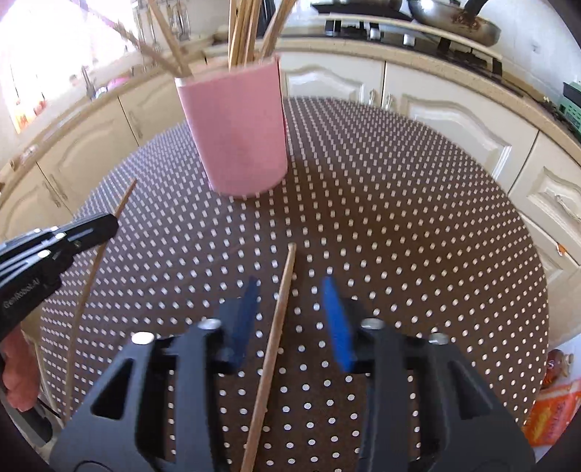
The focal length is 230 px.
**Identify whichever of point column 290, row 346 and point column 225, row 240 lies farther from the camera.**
Point column 225, row 240.

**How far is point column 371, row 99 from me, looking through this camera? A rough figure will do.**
49 cm.

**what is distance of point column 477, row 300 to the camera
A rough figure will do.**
12 cm.

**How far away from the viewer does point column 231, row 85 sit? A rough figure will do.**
12 cm.

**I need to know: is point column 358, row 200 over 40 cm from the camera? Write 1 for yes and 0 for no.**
0

